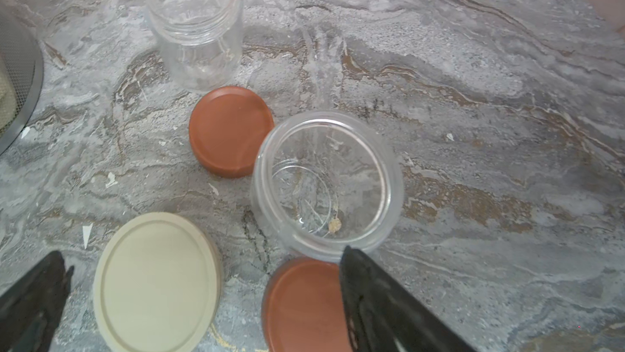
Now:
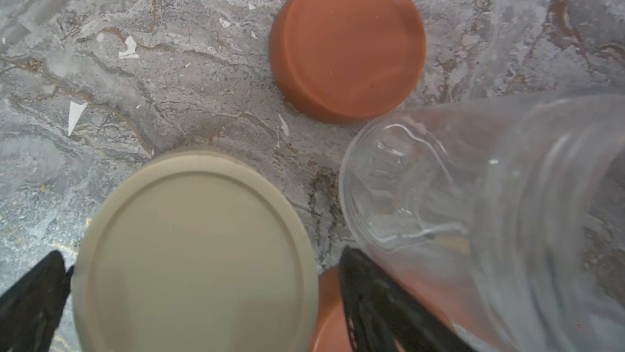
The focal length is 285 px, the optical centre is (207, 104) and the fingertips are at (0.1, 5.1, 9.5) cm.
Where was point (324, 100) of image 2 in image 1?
[224, 165]
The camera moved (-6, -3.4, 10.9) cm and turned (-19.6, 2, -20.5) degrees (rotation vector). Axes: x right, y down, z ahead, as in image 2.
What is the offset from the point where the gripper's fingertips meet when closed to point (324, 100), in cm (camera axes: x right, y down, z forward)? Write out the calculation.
Match in image 1: (224, 165)
Lens distortion: small
With the camera's turn undone = (224, 165) rotated by (19.6, -2, 20.5) degrees = (209, 69)
Disparity in x = 209 - 324 = -115 px
Pixels from centre = 209 - 207 = 2 px
Depth = (focal length * move right - pixels from centre * move ahead) / disparity = (285 * (-6) - 2 * 10.9) / (-115) = (-1710 - 21.8) / (-115) = -1731.8 / (-115) = 15.1 cm
Right of the camera = (x - centre x) * depth / focal length = (324 - 207) * 15.1 / 285 = 6.2 cm
Down from the camera = (y - centre y) * depth / focal length = (100 - 104) * 15.1 / 285 = -0.2 cm
Offset = (right, down, depth) - fingertips = (6.2, -0.2, 15.1) - (0.1, 5.1, 9.5) = (6.1, -5.3, 5.6) cm
Is that point where the fingertips would close? no
